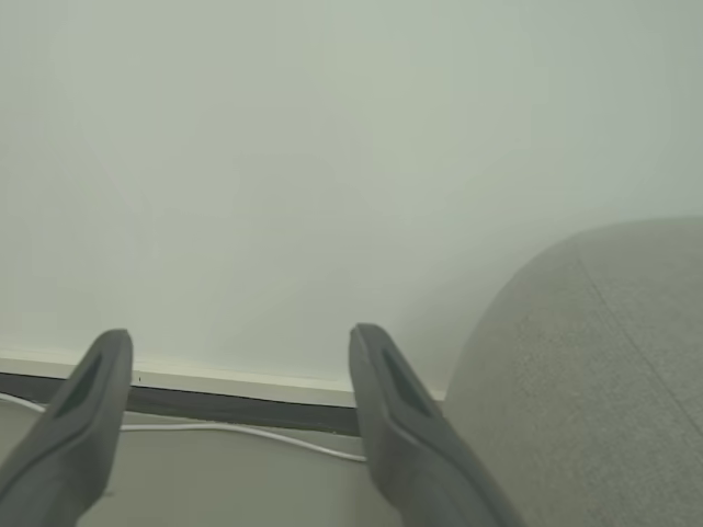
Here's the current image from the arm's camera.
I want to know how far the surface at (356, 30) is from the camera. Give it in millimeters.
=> 402
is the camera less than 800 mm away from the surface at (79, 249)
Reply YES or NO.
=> YES.
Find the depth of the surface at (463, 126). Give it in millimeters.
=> 445
